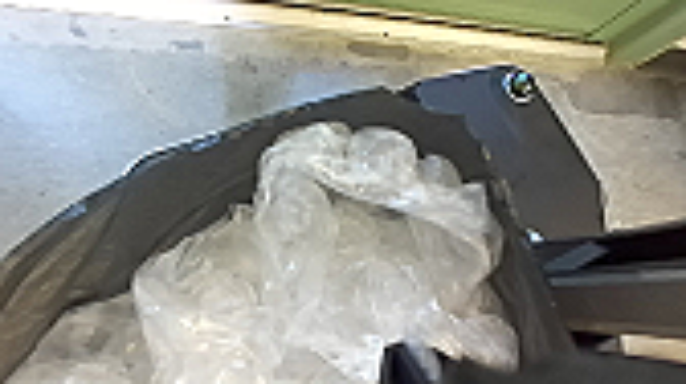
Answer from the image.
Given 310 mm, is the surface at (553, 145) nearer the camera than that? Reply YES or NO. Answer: NO
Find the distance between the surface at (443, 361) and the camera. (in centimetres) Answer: 13.2 cm
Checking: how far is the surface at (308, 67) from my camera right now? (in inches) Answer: 32.5 in
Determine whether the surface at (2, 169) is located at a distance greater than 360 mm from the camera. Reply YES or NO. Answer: YES
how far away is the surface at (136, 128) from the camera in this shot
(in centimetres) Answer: 69.4 cm
